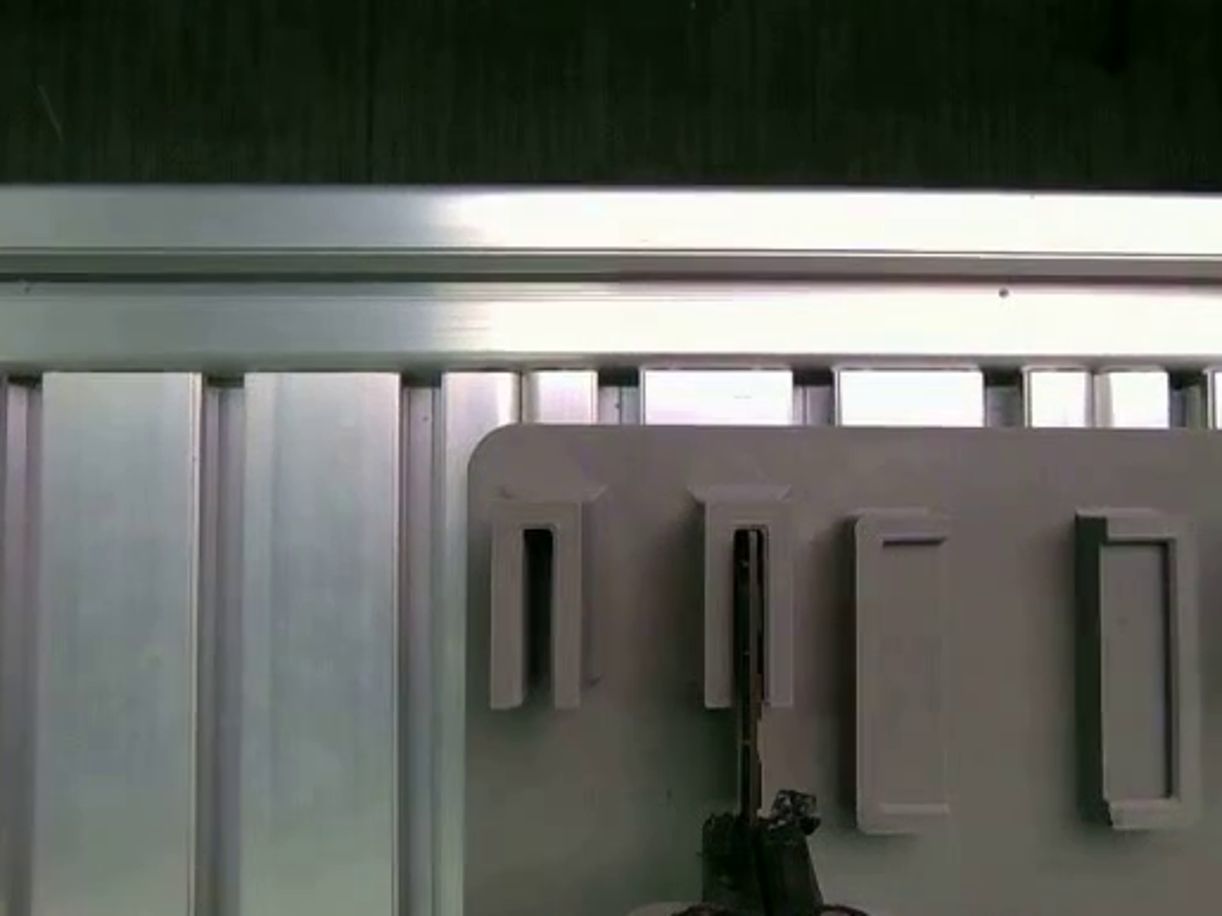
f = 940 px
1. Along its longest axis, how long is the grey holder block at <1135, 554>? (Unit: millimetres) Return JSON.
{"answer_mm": 59}
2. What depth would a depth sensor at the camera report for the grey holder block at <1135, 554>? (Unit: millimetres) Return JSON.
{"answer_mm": 179}
